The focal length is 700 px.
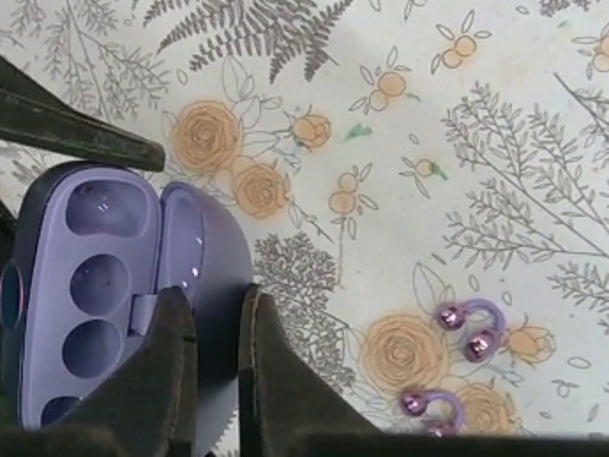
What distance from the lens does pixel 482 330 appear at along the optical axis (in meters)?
0.320

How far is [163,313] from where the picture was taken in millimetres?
126

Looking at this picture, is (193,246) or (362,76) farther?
(362,76)

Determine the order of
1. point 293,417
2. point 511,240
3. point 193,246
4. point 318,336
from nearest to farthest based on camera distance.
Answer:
point 293,417
point 193,246
point 511,240
point 318,336

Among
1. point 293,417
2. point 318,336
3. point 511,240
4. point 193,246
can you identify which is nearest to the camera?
point 293,417

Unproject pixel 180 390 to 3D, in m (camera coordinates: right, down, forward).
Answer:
(-0.016, 0.021, 0.090)

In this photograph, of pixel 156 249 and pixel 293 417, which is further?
pixel 156 249

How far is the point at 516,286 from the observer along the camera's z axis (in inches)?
12.64

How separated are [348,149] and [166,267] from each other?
20.4cm

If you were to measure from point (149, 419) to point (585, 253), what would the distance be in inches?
10.73

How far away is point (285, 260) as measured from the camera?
34.9 centimetres

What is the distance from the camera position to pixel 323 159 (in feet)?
1.127

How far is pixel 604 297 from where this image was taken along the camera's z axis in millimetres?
312

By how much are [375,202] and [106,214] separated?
0.206 meters

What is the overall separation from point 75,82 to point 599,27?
266mm

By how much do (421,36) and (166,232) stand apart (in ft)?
0.724

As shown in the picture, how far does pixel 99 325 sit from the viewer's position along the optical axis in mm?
147

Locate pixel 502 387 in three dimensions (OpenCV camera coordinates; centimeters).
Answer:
(8.8, 7.1, 32.3)

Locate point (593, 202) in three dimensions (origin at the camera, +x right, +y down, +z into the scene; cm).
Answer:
(12.4, -1.2, 31.3)

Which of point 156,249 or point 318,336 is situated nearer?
point 156,249

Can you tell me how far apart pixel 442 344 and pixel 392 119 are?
0.354 feet

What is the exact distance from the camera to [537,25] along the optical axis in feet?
1.046

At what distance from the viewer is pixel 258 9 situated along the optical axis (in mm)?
352
